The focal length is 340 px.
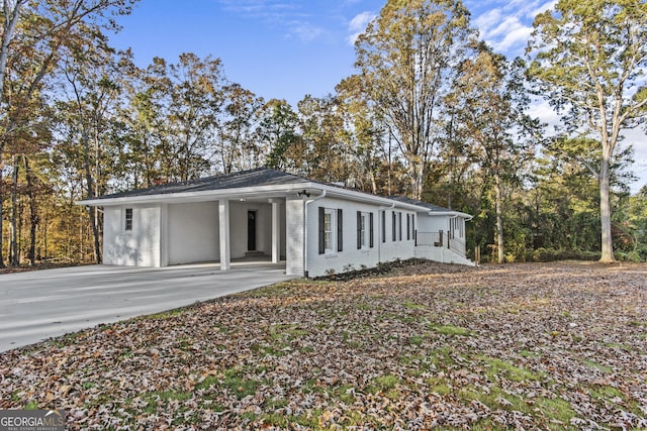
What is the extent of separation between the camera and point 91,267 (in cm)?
1171

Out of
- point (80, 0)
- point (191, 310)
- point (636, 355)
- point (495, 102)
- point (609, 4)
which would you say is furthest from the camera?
point (495, 102)

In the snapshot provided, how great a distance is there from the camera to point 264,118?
26.5 meters

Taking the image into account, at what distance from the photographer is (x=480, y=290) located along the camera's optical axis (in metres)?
8.50

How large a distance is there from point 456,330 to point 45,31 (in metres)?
17.0

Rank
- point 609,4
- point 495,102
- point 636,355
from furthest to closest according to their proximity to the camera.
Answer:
point 495,102
point 609,4
point 636,355

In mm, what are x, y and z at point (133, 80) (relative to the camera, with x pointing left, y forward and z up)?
(10538, 19109, 7531)

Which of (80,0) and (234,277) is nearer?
(234,277)

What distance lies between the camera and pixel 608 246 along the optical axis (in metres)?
18.2

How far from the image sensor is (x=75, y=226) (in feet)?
73.5

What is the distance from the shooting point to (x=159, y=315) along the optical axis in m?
5.34

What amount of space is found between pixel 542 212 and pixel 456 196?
19.4ft

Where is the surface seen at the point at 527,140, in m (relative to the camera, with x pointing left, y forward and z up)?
(-12.67, 21.38, 4.65)

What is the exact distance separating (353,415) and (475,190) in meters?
26.7

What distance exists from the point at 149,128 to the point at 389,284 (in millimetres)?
18215

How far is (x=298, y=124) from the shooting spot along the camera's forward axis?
27.3 m

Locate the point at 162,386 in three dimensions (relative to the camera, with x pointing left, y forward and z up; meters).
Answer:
(1.47, 3.14, -1.56)

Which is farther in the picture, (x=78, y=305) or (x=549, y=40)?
(x=549, y=40)

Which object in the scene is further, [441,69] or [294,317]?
[441,69]

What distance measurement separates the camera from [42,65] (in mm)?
14062

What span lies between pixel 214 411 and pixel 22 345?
9.66 feet

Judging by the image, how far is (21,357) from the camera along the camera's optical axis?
369cm

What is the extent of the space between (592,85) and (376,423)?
893 inches
